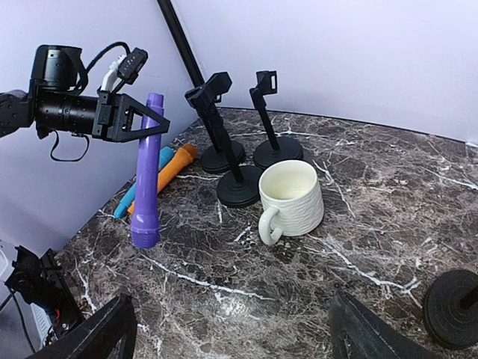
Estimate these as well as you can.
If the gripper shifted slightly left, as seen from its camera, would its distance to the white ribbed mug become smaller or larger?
larger
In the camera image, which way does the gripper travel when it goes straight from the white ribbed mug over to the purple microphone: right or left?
left
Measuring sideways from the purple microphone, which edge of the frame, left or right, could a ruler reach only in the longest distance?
right
